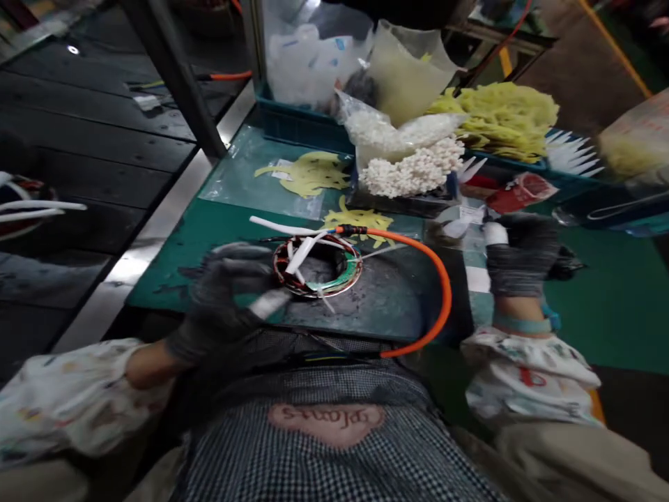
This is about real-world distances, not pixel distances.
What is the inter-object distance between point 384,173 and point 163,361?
373mm

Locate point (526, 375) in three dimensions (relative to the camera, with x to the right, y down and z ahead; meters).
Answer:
(0.228, 0.198, 0.264)

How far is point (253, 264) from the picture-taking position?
0.209m

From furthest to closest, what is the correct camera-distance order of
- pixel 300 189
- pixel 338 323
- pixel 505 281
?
pixel 300 189, pixel 338 323, pixel 505 281

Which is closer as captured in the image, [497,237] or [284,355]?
[497,237]

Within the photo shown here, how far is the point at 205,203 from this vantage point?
1.168ft

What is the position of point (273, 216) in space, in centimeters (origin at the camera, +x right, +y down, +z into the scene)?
(-10.6, -8.0, 37.9)

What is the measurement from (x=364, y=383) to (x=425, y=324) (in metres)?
0.155

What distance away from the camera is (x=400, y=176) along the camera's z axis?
0.991 ft

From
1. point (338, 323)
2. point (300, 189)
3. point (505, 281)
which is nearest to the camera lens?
point (505, 281)

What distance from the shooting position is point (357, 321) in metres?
0.329

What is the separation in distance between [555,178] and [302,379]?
2.280ft

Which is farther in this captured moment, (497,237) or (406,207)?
(406,207)

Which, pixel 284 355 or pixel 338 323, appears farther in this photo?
pixel 284 355

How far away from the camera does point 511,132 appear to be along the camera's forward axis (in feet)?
1.227

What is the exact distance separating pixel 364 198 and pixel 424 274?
206mm

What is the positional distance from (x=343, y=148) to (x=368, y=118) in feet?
0.588

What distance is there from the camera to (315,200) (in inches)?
15.90

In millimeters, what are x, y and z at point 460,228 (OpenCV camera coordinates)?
(223, -54, 393)

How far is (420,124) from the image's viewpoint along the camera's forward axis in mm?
291

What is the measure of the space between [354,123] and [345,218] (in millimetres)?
180

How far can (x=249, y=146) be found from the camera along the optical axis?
428 mm

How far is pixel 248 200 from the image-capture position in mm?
375
